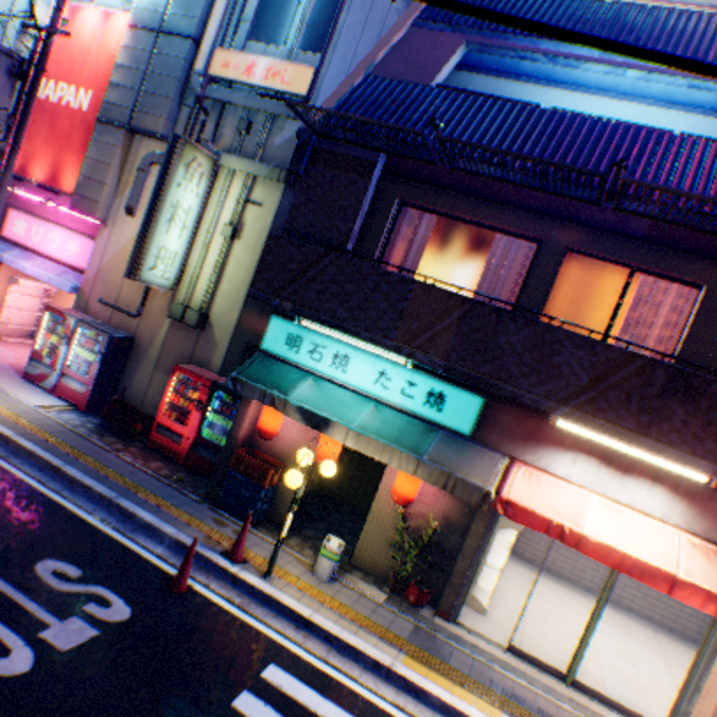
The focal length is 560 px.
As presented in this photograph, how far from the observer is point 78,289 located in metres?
15.2

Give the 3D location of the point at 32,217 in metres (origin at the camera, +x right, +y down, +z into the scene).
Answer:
(-9.70, -4.18, 16.43)

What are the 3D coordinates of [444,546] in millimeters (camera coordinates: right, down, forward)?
(1581, 3497, 10459)

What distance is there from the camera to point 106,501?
9851 millimetres

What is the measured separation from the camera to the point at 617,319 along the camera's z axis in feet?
32.1

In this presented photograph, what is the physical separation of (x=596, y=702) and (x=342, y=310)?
7.67 meters

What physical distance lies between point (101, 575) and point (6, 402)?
21.4ft

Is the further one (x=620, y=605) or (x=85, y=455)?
(x=620, y=605)

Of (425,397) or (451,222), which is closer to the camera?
(425,397)

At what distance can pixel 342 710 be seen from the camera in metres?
7.06

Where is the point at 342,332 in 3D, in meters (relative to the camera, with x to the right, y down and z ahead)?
(-0.28, -0.44, 9.48)

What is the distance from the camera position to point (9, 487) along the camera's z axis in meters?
9.26

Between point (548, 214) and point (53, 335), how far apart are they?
12.1 m

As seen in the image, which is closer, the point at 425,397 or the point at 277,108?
the point at 425,397

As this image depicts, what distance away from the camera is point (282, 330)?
35.9 ft

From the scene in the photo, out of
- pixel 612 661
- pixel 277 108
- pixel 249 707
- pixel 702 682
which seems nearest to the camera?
pixel 249 707

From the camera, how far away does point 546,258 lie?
978 cm

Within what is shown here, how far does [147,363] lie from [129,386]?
0.80m

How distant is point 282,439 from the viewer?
1165cm

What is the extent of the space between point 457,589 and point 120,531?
19.3 ft

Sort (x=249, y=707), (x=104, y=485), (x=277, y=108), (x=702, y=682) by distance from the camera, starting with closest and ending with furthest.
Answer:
(x=249, y=707) → (x=702, y=682) → (x=104, y=485) → (x=277, y=108)

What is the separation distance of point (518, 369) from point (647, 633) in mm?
9163

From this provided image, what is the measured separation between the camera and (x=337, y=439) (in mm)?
9750
